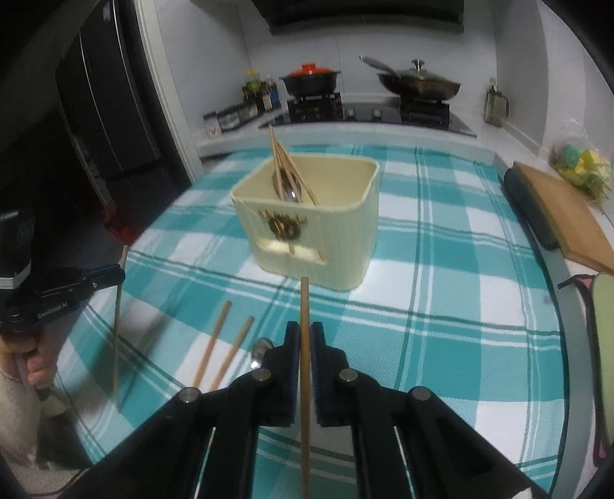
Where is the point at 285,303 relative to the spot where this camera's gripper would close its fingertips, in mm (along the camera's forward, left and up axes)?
(165, 24, -12)

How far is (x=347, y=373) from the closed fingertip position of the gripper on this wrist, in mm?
59

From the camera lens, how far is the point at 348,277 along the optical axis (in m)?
0.273

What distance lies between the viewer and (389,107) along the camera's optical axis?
768mm

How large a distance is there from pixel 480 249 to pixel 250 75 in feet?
4.036

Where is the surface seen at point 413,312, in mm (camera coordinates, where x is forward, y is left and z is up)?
(254, -130, -55)

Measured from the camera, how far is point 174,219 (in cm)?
50.2

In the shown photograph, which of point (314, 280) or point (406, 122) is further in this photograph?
point (406, 122)

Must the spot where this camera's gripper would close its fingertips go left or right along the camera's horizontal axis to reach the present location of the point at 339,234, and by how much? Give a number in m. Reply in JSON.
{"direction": "right", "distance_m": 0.034}

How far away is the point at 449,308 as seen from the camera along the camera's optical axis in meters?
0.245

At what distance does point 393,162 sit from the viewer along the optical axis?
0.513 metres

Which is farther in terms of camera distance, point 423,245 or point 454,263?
point 423,245

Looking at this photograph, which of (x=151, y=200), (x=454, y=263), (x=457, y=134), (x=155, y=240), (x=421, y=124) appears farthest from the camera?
(x=151, y=200)

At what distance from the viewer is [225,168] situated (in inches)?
25.99

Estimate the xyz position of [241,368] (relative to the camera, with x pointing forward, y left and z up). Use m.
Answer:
(0.243, 0.070, -0.116)

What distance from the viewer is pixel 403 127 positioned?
56.7 centimetres

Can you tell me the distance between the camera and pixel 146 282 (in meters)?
0.369

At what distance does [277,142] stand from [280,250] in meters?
0.168

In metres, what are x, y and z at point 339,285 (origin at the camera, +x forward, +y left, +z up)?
(0.285, -0.044, -0.025)

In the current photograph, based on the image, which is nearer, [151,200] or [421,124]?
[421,124]

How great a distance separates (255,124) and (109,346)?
901 millimetres

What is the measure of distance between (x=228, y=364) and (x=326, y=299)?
0.142m

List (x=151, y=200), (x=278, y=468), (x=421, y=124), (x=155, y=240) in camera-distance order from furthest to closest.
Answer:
(x=151, y=200)
(x=421, y=124)
(x=155, y=240)
(x=278, y=468)

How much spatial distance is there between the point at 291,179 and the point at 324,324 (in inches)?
7.70

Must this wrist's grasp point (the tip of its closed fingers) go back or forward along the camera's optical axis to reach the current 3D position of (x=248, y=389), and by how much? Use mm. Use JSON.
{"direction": "back", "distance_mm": 64}

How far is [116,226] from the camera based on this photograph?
141.0cm

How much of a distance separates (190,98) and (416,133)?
812 mm
